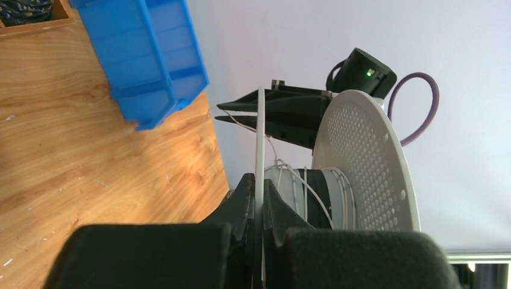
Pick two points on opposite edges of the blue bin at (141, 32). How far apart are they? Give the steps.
Real span: about 17.6 cm
Edge pixels: (103, 68), (193, 28)
Span in the image = sqrt((193 - 103)^2 + (68 - 28)^2) = 98 px
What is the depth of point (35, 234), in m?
0.292
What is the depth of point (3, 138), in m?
0.274
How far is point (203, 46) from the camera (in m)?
0.819
